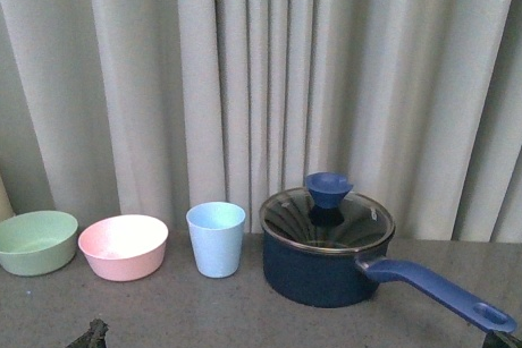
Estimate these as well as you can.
Prompt: If this photo were printed and then turned round through a half circle, which side would the long blue handle be on, right or left?
A. left
B. right
Response: A

Prompt: Hit the long blue handle from its left side, as seen in the image: would it move toward the picture's middle?
A. no
B. yes
Response: A

